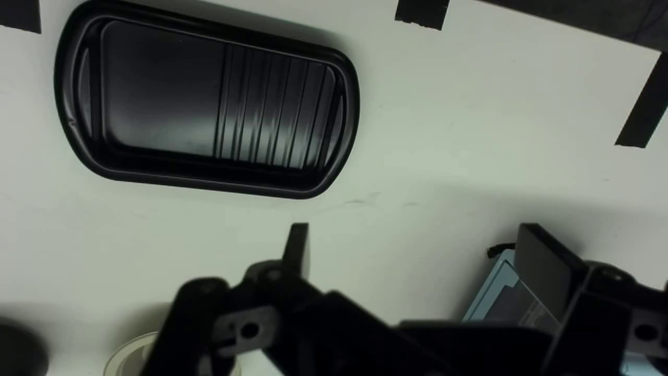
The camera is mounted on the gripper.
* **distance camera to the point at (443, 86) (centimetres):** 40
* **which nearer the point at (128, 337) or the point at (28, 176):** point at (28, 176)
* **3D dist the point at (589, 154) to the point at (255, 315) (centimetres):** 51
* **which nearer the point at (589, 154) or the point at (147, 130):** point at (147, 130)
